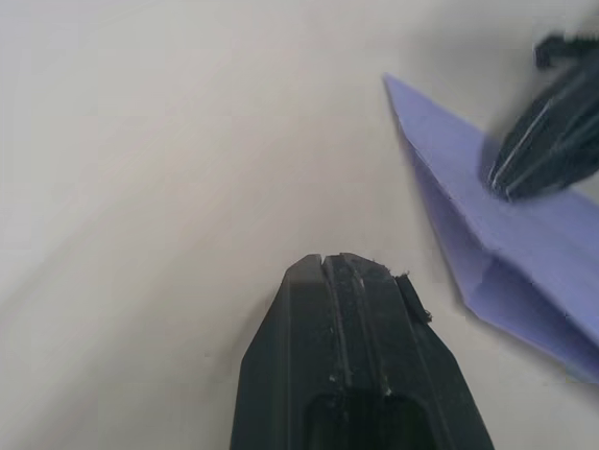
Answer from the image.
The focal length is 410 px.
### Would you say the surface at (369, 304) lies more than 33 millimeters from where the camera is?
Yes

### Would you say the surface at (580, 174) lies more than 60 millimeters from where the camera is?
Yes

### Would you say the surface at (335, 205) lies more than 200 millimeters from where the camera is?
No

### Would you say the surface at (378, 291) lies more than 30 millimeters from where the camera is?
Yes

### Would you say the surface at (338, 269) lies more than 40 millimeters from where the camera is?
Yes

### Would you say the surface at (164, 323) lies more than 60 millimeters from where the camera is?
Yes

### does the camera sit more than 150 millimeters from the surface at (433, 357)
No

